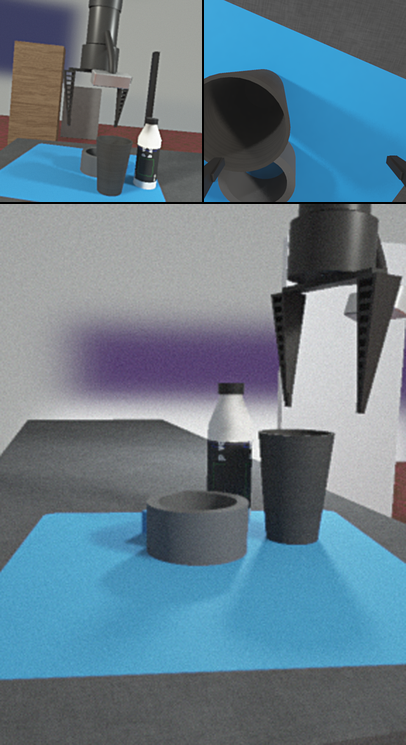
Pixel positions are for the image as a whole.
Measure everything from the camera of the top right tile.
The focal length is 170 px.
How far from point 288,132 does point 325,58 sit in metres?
0.127

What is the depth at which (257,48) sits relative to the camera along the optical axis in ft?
0.683

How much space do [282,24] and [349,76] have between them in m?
0.106

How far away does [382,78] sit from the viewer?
0.228 meters

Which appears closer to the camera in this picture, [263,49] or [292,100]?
[263,49]

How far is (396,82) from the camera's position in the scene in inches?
9.10

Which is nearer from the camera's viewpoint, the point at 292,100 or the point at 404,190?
the point at 292,100

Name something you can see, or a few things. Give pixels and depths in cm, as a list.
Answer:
- cup [237,119]: 18.2 cm

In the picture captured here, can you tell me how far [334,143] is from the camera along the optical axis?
0.254m

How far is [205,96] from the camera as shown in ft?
0.430

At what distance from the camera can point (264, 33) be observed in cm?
20.4

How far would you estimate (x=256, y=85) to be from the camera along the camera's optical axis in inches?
8.59

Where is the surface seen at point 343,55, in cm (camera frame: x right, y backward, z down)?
(4.8, -21.7, -5.7)

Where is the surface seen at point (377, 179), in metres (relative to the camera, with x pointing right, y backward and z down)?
(0.115, -0.279, 0.125)

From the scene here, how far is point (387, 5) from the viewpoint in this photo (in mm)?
202

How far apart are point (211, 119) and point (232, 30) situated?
4.49 inches

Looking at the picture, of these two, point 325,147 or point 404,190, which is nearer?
point 325,147

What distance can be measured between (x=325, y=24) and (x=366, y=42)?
5.5 cm
